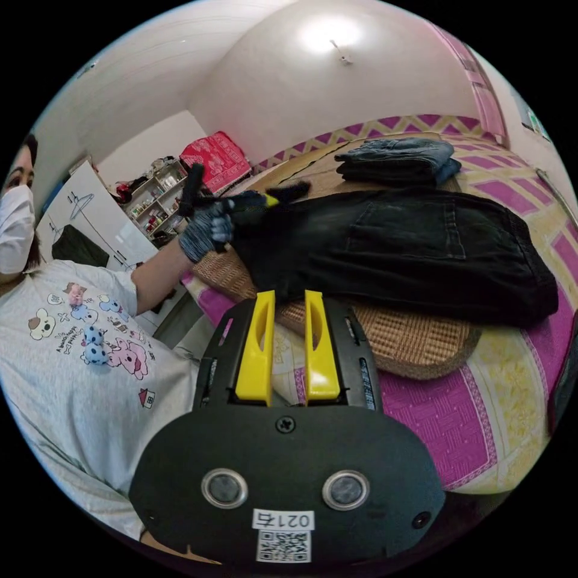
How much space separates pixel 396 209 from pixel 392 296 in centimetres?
21.3

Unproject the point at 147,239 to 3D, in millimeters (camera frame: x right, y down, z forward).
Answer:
(-2045, -774, 1841)

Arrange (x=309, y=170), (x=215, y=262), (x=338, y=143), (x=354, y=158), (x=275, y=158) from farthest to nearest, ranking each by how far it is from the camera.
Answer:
(x=275, y=158)
(x=338, y=143)
(x=309, y=170)
(x=215, y=262)
(x=354, y=158)

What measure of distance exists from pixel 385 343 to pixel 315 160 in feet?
4.806

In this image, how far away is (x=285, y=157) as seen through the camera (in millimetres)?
2027

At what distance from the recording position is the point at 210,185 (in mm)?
2271

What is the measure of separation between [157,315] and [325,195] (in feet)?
9.773

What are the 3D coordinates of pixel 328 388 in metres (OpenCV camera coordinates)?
(0.015, 0.037, 0.062)

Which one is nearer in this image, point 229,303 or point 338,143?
point 229,303

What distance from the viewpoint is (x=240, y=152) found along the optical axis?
89.10 inches

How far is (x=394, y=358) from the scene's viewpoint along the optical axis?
0.507ft

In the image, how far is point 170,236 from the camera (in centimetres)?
207.5

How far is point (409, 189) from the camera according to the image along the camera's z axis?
0.296 metres

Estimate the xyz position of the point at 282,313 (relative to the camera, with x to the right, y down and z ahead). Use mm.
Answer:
(-15, 29, 261)

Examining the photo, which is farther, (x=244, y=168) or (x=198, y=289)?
(x=244, y=168)

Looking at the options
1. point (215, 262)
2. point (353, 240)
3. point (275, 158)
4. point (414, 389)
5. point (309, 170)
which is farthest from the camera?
point (275, 158)

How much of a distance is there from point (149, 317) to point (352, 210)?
307.3 cm

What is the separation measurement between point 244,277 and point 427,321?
0.368 metres

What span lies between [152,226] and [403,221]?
10.709 ft

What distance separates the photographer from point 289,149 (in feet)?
6.163

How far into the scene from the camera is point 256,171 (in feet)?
8.338

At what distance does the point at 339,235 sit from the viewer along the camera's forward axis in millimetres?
309

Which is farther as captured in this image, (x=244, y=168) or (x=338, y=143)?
(x=244, y=168)
